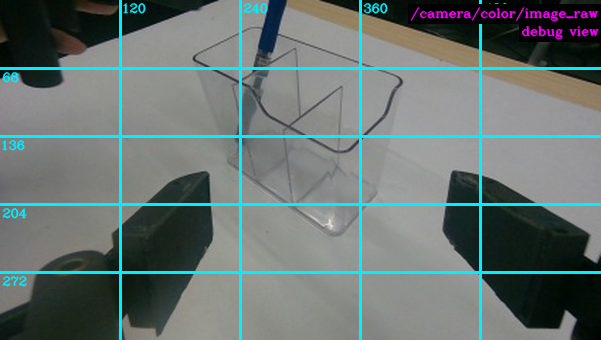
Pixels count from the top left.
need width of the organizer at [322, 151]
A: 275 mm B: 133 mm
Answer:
B: 133 mm
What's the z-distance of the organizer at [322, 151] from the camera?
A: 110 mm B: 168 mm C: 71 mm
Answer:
B: 168 mm
